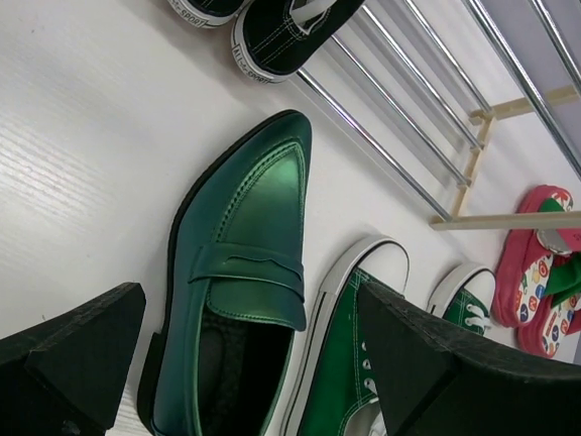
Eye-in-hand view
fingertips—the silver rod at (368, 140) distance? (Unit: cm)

34.0 centimeters in a straight line.

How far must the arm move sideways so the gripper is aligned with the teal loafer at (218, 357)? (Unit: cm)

3.2 centimeters to the left or so.

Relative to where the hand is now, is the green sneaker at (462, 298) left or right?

The green sneaker at (462, 298)? right.

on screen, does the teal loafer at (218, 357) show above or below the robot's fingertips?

The teal loafer at (218, 357) appears below the robot's fingertips in the picture.

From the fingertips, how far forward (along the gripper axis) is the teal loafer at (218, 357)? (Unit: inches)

2.0 inches along the approach axis.

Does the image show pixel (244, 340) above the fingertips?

No.

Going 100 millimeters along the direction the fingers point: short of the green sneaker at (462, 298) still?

Yes

